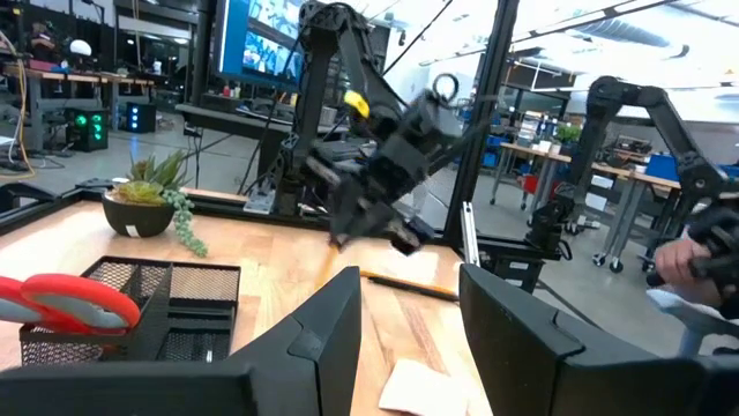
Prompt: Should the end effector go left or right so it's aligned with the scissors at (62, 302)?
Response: Left.

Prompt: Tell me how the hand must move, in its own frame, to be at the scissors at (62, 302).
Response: 17.6 cm left, 5.8 cm down and 7.4 cm forward.

